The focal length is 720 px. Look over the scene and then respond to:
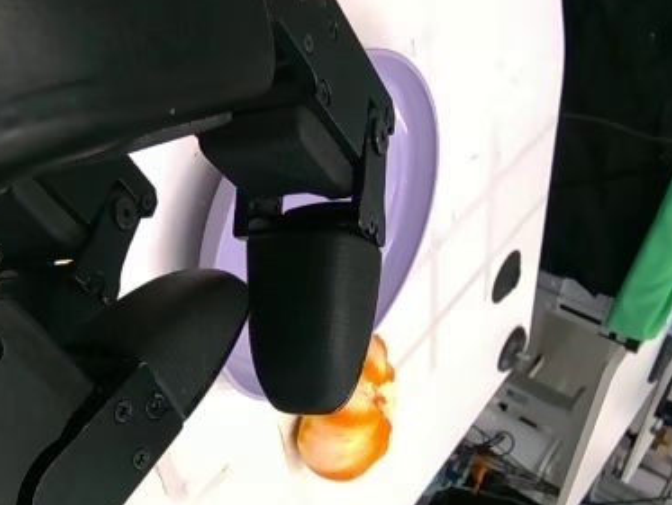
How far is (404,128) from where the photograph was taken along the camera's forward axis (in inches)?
18.05

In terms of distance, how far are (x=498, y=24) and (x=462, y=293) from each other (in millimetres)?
246

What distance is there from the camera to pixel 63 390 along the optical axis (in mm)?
90

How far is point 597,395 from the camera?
1.252m

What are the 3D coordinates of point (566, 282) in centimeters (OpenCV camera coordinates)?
(35.9, 4.7, 114.1)

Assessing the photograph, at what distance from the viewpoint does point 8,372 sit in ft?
0.268

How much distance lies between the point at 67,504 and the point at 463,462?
2924 millimetres

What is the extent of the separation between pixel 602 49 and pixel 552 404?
80.3 cm

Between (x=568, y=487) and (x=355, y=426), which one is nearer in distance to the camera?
(x=355, y=426)

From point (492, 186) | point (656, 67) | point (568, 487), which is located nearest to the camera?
point (492, 186)

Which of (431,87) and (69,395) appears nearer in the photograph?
(69,395)

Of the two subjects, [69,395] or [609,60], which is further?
[609,60]

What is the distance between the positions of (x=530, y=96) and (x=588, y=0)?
331mm

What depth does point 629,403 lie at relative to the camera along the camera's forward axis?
4.985ft

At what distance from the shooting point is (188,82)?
0.079 meters

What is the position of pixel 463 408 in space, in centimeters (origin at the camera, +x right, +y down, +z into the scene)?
(14.4, 17.7, 81.5)

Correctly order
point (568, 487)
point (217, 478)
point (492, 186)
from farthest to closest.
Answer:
point (568, 487), point (492, 186), point (217, 478)

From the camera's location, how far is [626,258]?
41.48 inches

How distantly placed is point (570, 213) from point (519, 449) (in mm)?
1926

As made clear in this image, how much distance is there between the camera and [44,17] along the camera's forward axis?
0.062 meters

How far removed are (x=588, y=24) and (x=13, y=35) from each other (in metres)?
0.928

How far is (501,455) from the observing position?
109.61 inches

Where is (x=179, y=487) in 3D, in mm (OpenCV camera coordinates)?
(-91, 137, 405)
